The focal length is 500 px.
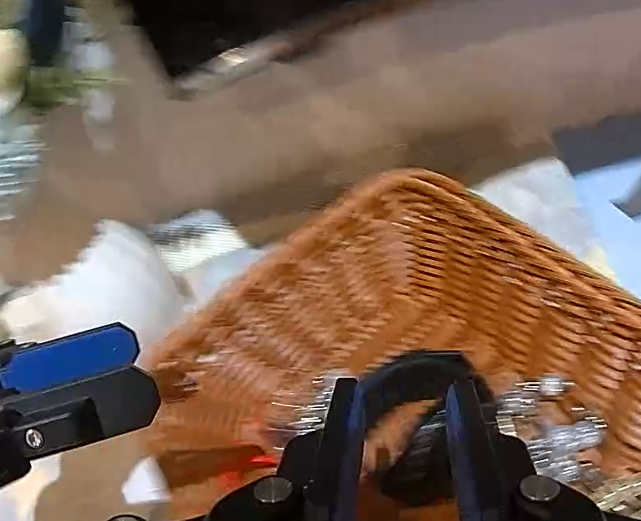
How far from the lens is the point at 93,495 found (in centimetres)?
29.9

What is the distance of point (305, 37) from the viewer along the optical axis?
19.8 centimetres

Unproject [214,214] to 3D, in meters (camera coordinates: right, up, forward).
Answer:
(-0.086, 0.036, 0.397)

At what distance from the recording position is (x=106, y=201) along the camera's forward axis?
0.412 metres

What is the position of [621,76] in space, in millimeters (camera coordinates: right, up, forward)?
(213, 137, 297)

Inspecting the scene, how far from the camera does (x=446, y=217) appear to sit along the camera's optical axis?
24.5 cm

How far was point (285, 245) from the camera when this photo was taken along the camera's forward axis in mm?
265

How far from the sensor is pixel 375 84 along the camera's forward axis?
0.327 m

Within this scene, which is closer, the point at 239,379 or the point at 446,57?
the point at 239,379

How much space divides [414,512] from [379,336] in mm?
105

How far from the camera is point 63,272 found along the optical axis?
11.06 inches

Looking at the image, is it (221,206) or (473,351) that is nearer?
(473,351)

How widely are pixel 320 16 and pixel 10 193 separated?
0.564 feet

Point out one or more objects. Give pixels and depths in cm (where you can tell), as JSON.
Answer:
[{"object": "silvery chain", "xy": [557, 433]}, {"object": "wicker basket", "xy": [488, 262], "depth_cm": 22.4}, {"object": "black bangle", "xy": [416, 367]}]

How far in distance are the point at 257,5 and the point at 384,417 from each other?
18.7cm

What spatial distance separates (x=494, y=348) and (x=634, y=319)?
85 millimetres

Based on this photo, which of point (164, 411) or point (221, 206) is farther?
point (221, 206)

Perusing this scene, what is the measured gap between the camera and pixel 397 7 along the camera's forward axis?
0.185 metres
